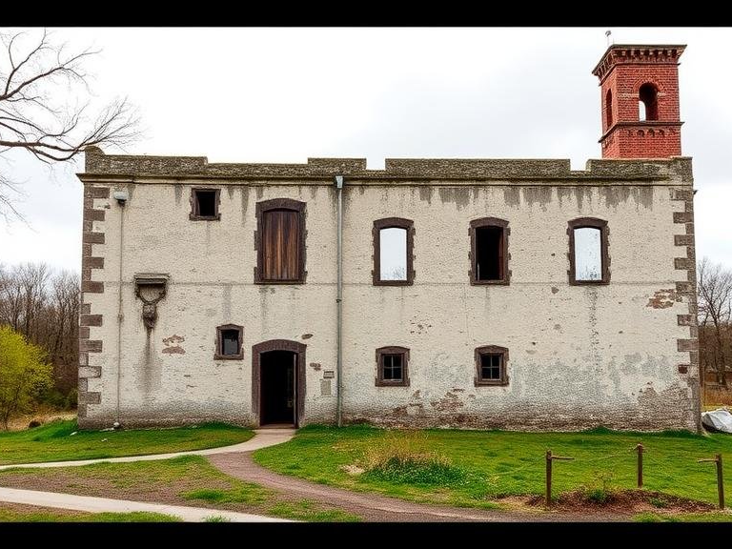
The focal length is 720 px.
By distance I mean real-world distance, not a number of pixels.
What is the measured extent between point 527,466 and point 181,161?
13.0 meters

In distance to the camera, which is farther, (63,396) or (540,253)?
(63,396)

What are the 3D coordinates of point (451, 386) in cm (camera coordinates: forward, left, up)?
(2040, -244, -320)

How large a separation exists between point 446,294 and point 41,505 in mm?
12856

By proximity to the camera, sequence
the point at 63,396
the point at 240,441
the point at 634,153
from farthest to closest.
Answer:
1. the point at 63,396
2. the point at 634,153
3. the point at 240,441

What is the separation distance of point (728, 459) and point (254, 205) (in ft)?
45.9

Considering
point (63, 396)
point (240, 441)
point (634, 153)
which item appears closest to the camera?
point (240, 441)

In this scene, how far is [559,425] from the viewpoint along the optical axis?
66.6ft

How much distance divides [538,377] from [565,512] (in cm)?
1040

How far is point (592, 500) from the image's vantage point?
34.8ft

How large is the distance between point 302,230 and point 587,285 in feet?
27.8

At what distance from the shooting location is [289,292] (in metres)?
20.6

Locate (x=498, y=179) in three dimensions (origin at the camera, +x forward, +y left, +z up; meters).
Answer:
(20.99, -3.89, 2.79)

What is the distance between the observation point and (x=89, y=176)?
67.6 feet

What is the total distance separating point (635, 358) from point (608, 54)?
10.8 metres

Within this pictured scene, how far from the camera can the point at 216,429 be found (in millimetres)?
19619

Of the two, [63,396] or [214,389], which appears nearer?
[214,389]

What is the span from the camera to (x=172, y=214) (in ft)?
68.1

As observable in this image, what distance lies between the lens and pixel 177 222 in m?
20.7

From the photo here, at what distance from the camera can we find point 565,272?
68.2 feet

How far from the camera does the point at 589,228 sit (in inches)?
828

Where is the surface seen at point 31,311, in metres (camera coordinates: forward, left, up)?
(58.45, 26.96, -2.96)

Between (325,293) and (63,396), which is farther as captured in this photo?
(63,396)
